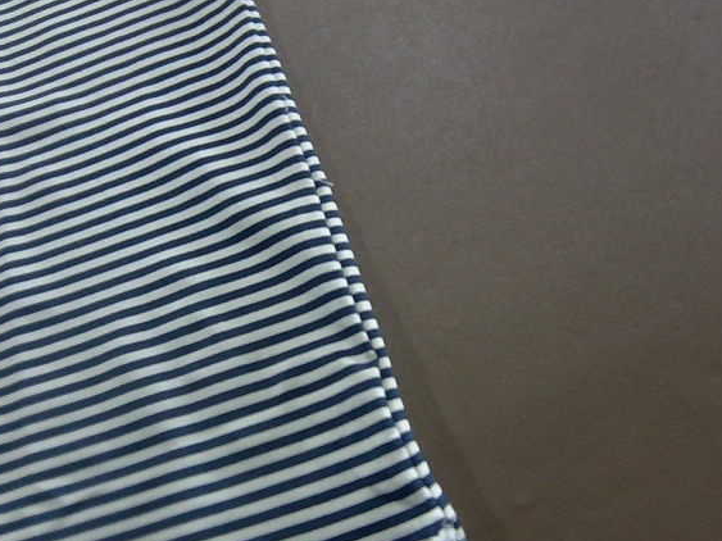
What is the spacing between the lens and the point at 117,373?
0.19m

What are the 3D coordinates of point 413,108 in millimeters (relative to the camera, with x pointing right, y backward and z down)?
(18, -209, -57)

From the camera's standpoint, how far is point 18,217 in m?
0.22

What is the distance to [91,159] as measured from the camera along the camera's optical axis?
0.22 metres

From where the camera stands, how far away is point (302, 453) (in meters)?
0.17

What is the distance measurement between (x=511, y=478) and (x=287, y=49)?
0.559ft

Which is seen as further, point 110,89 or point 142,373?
point 110,89

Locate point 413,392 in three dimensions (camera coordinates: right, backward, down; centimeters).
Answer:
(1.6, -17.8, 3.7)

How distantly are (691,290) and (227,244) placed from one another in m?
0.15

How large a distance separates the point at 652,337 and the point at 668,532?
53mm

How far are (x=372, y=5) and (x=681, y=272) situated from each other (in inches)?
5.71

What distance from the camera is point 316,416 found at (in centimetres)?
17.6

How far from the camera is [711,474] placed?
0.513ft

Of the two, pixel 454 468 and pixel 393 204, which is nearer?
pixel 454 468

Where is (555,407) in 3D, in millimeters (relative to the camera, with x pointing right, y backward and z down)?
(56, -169, 39)

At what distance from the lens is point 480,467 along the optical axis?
0.17 metres

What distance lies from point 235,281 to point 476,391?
8.5cm

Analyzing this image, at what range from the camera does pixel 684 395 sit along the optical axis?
0.538 feet

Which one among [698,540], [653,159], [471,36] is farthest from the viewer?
[471,36]

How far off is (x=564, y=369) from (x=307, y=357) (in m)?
0.08

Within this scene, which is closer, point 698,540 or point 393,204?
point 698,540

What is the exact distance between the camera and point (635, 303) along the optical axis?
174mm

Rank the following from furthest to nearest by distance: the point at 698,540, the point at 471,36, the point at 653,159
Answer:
the point at 471,36
the point at 653,159
the point at 698,540
